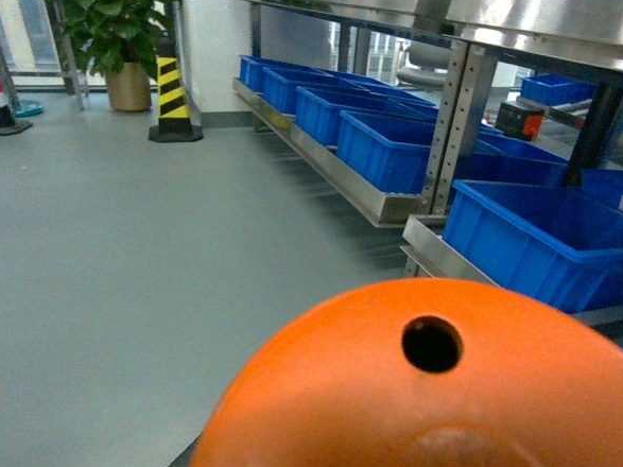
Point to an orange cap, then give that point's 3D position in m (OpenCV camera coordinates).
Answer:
[426, 413], at (0.019, 0.030, 0.068)

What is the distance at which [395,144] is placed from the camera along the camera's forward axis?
1300 mm

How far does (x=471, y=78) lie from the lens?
1.08 meters

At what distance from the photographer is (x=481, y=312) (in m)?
0.08

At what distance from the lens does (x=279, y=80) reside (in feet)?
7.00

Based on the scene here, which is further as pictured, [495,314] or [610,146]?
[610,146]

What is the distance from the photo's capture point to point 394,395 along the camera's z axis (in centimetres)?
7.0

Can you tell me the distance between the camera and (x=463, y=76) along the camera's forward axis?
1.11 meters

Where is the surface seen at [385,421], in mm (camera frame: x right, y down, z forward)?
(12, 31, 68)

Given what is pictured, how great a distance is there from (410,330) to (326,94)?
2.05 m

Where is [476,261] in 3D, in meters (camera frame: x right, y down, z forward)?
(0.396, 0.068, 1.002)

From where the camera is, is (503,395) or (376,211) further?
(376,211)

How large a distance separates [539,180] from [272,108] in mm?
1304

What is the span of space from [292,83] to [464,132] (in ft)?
3.76

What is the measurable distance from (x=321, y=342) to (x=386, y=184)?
4.359ft

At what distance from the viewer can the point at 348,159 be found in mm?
1553

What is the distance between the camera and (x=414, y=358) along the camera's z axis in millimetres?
83

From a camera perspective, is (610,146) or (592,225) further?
(610,146)
